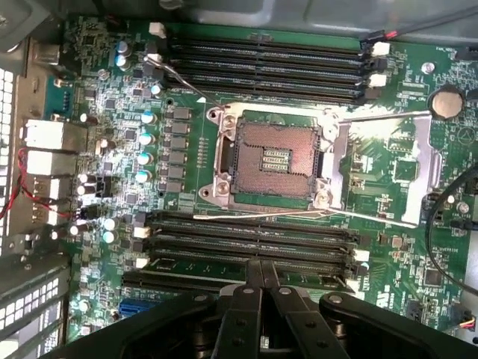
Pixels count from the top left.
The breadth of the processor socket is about six centimetres.
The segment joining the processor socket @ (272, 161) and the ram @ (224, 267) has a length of eight centimetres.
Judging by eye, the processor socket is twenty-one centimetres from the camera.
